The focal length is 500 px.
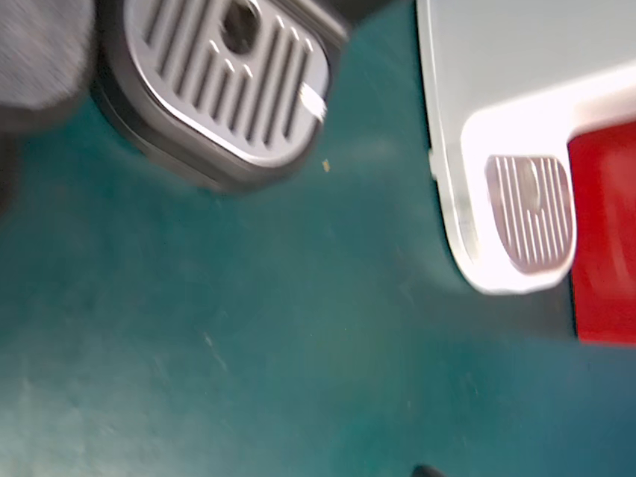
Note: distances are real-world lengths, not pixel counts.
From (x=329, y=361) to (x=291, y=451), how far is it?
42 millimetres

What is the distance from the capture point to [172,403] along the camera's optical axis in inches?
7.70

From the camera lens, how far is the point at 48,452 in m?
0.160

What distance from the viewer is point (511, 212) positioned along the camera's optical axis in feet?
1.123

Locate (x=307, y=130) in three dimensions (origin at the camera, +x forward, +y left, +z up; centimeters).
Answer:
(21.9, 0.5, 4.3)

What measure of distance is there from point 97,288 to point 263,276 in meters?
0.079

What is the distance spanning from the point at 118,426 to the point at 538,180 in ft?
0.953

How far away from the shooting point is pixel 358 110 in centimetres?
28.4

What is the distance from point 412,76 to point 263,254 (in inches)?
5.98

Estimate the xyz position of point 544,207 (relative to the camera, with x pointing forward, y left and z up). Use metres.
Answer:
(0.368, -0.130, 0.022)

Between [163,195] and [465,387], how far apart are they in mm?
216

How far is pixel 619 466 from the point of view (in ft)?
1.515

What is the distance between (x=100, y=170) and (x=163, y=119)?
0.032 m

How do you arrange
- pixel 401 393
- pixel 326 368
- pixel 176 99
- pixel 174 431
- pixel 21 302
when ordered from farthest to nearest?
1. pixel 401 393
2. pixel 326 368
3. pixel 174 431
4. pixel 176 99
5. pixel 21 302

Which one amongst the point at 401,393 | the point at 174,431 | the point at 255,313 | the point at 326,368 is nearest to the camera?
the point at 174,431

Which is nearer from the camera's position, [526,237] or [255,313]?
[255,313]

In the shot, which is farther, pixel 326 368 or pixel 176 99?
pixel 326 368

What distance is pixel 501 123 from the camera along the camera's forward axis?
0.313m

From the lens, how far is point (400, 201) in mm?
304

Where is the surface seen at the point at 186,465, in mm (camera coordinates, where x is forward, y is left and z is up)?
(200, 52, -82)

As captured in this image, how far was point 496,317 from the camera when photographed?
0.363m

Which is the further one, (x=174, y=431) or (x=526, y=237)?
(x=526, y=237)

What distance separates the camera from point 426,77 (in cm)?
31.9
